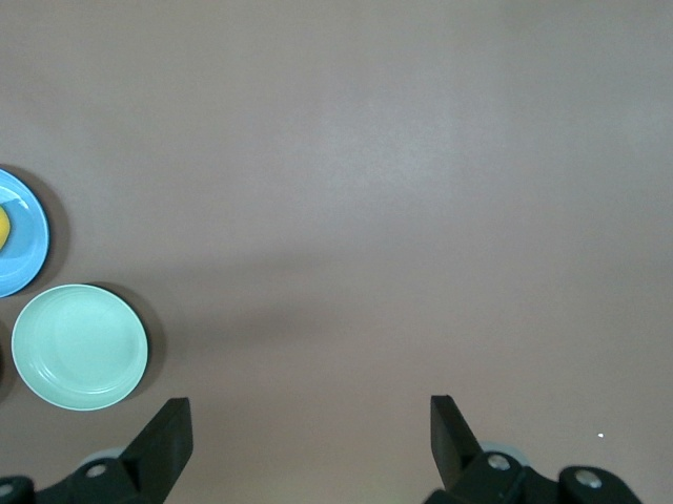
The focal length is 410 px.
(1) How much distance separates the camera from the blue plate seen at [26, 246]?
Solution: 59.7 centimeters from the camera.
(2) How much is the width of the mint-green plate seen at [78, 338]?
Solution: The mint-green plate seen at [78, 338]: about 20.3 centimeters.
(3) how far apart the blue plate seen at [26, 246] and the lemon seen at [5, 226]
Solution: Close to 4.0 centimeters.
